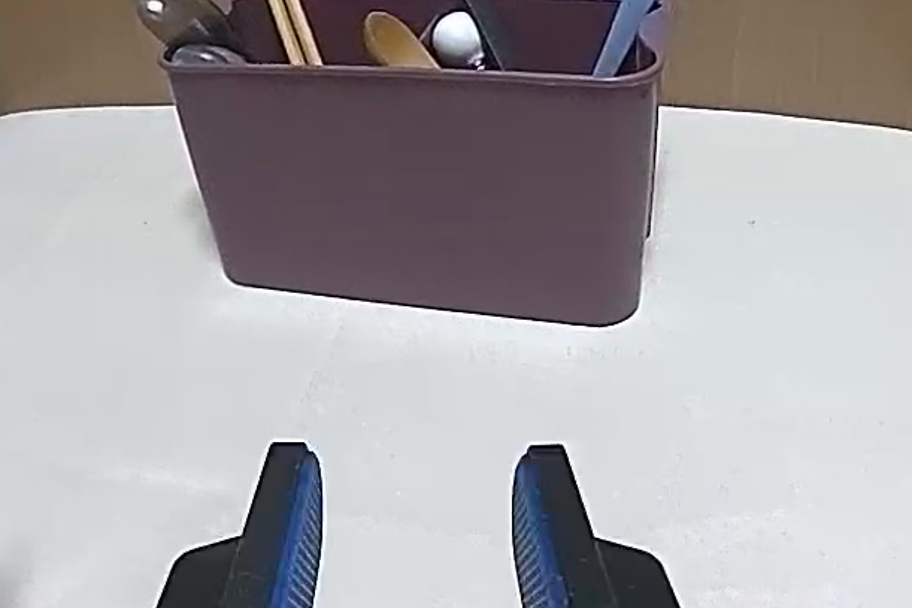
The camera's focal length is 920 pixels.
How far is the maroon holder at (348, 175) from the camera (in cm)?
34.7
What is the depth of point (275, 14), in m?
0.376
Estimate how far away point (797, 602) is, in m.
0.233
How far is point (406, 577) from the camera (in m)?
0.260
